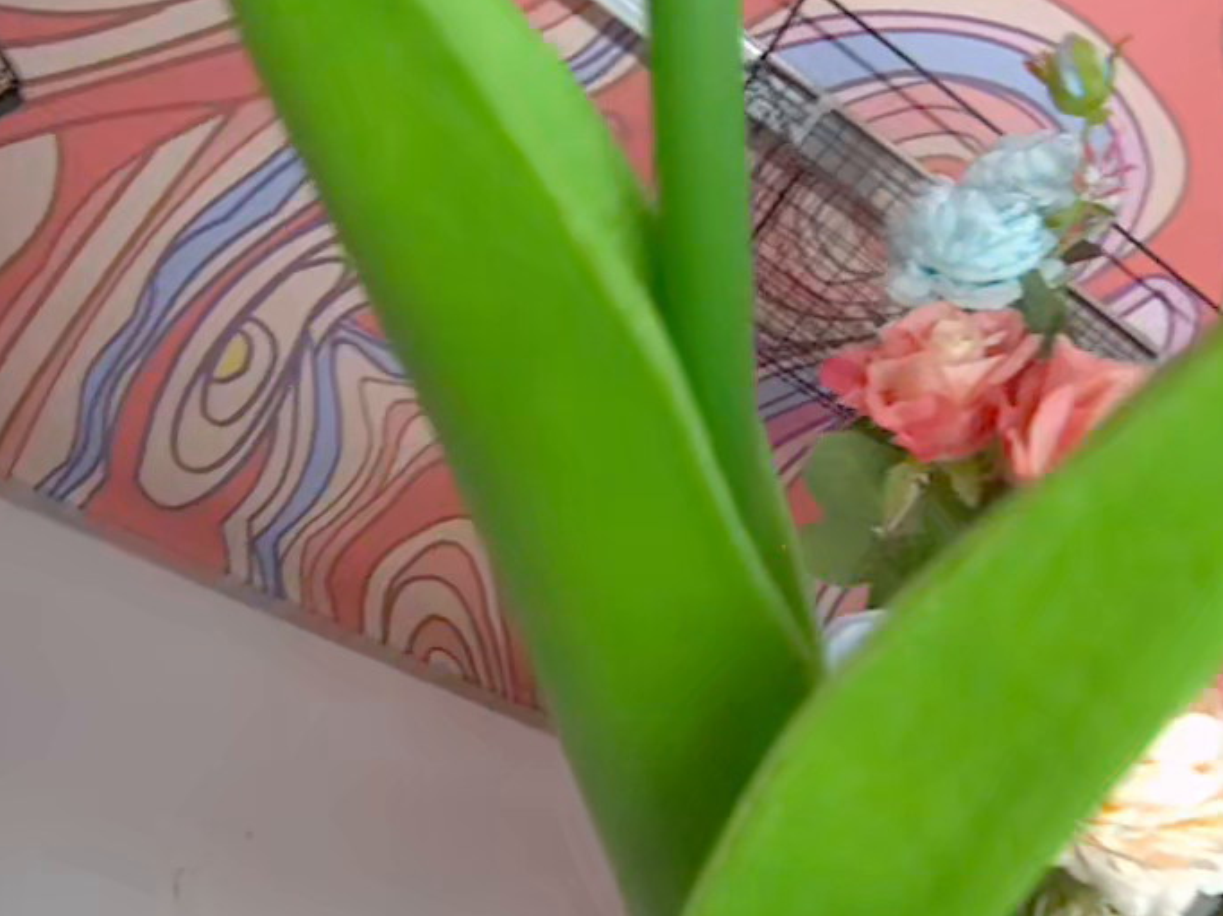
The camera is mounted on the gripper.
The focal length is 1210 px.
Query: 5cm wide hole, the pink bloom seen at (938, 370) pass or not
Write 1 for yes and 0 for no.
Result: 0
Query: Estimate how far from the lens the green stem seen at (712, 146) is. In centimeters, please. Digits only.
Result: 8.1
